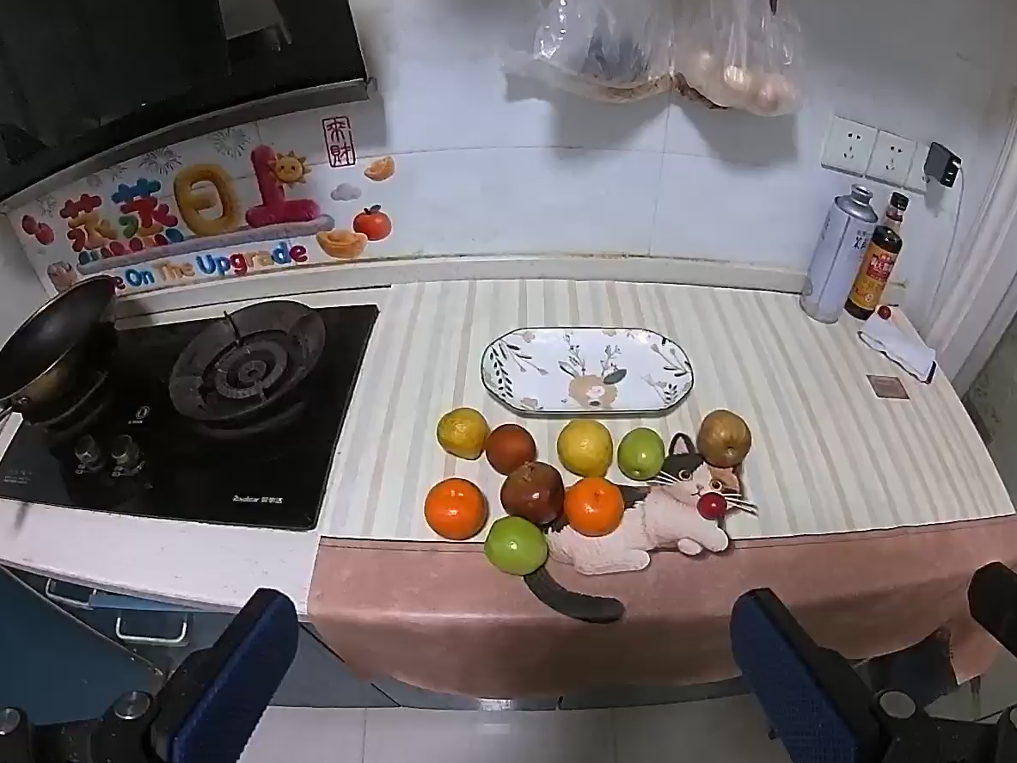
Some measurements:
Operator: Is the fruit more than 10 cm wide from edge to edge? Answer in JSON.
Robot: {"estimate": false}
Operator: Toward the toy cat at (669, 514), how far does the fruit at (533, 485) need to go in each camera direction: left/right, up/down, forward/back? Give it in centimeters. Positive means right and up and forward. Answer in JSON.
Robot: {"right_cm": 15.5, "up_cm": -3.8, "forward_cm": 3.7}
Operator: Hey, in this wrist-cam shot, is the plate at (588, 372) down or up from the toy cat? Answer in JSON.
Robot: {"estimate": "up"}
